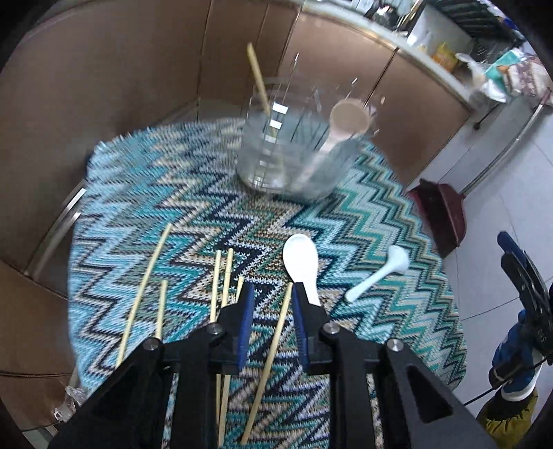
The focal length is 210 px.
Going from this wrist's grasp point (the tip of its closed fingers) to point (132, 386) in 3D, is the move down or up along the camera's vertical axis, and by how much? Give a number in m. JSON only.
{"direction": "down", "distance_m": 0.016}

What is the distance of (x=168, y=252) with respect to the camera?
0.710 ft

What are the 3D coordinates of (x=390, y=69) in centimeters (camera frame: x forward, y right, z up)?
(60.1, 50.2, 69.9)

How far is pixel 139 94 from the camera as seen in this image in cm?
27.4

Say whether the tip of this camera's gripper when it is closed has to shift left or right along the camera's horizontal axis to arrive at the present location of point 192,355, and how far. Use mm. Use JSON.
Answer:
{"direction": "left", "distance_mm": 28}

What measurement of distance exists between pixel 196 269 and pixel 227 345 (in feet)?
0.523

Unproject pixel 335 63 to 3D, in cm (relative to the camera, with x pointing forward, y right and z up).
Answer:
(69.1, 27.4, 75.3)

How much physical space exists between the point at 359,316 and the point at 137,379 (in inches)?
9.81

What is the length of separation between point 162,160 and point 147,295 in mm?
195

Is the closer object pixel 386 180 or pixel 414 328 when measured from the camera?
pixel 414 328

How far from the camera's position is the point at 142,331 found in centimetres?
16.9

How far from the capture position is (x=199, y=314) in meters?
0.195

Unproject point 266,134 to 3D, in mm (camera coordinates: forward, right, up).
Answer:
(208, -7, 104)

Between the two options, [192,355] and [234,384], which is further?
[234,384]

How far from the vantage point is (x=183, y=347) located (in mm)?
66

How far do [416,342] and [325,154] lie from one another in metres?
0.295

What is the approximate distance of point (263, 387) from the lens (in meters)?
0.171

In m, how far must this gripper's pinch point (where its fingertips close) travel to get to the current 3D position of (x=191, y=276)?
0.120

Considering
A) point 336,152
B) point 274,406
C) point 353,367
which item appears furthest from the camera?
point 336,152

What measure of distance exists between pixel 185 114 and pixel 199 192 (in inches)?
13.61

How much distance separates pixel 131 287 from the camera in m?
0.187

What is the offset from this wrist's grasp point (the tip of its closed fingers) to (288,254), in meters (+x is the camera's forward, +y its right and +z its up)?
(0.108, 0.017, 0.011)

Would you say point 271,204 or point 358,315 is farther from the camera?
point 271,204

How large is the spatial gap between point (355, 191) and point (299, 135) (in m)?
0.175

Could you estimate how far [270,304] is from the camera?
0.720ft

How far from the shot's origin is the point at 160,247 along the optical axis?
21.4 cm

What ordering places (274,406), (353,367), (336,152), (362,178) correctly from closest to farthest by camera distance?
(353,367)
(274,406)
(336,152)
(362,178)
